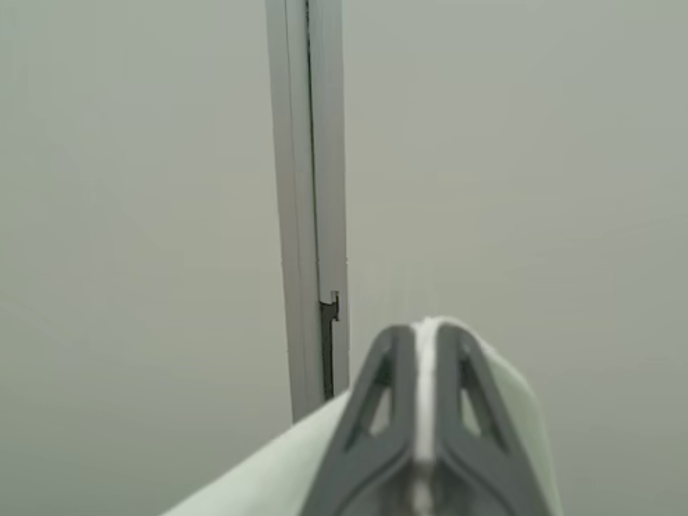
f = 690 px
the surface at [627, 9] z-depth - 0.60 m
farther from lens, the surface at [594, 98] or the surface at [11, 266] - the surface at [11, 266]
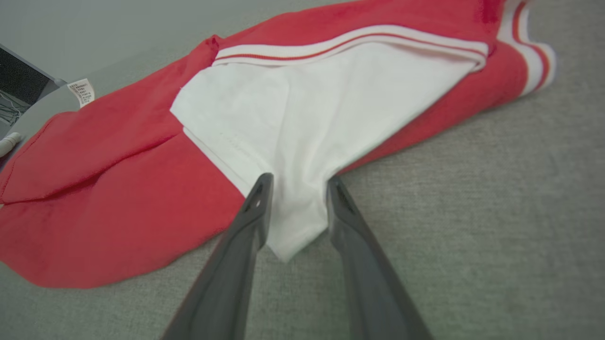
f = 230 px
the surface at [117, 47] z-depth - 0.64 m
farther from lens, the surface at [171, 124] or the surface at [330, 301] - the surface at [171, 124]
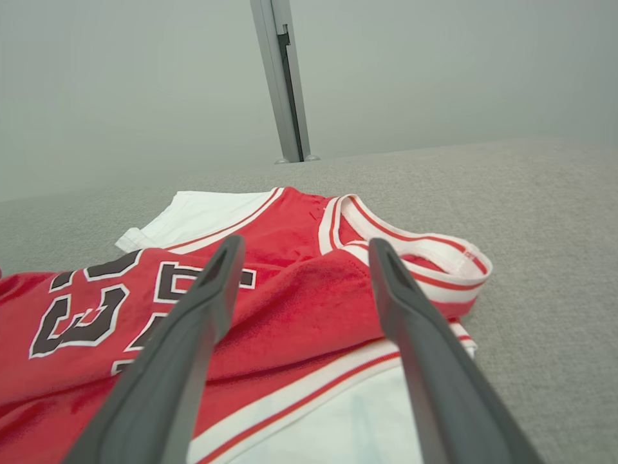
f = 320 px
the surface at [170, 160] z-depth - 0.74 m
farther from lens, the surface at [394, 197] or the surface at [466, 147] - the surface at [466, 147]
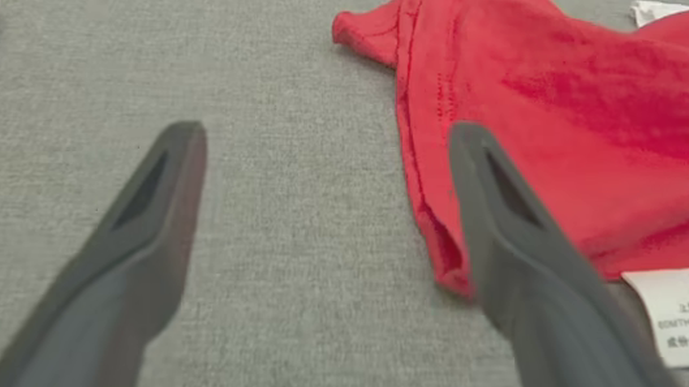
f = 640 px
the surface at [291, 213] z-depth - 0.21 m
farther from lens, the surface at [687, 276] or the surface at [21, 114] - the surface at [21, 114]
